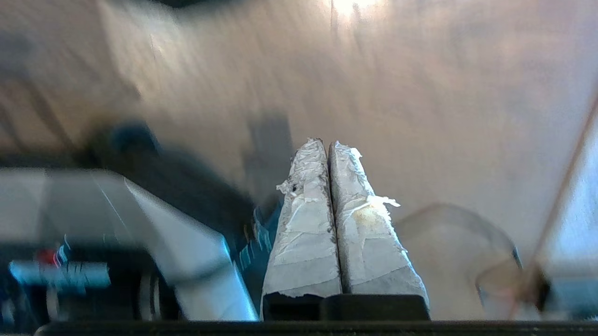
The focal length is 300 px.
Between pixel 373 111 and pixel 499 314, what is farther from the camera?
pixel 499 314

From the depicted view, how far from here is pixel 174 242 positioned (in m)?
0.37

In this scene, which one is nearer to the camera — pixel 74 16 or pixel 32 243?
pixel 32 243

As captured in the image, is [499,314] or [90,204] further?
[499,314]

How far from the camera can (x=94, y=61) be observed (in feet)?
1.65

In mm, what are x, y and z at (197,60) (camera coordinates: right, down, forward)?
(-170, -179, 494)

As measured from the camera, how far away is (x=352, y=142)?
53.8 cm

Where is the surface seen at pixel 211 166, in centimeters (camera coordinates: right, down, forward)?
(-16.8, -0.5, 57.2)

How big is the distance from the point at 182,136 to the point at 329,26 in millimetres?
319

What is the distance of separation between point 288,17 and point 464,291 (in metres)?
0.70

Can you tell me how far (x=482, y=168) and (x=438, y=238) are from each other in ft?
0.56

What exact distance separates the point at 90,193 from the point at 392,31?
0.46 meters

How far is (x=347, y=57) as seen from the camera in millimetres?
483

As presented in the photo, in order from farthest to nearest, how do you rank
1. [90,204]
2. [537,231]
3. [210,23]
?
[537,231] > [210,23] > [90,204]

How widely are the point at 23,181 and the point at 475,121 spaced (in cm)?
64.0

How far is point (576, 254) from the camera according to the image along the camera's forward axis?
633mm

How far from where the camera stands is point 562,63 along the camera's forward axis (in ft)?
1.55

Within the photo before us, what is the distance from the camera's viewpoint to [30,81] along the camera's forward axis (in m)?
0.52

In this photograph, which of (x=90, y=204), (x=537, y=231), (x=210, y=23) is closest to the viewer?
(x=90, y=204)

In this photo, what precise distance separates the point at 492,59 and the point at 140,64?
1.881ft

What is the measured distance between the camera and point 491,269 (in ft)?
2.16

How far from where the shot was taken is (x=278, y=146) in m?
0.55

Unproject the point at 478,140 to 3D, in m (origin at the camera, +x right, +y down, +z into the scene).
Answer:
(0.314, -0.051, 0.528)
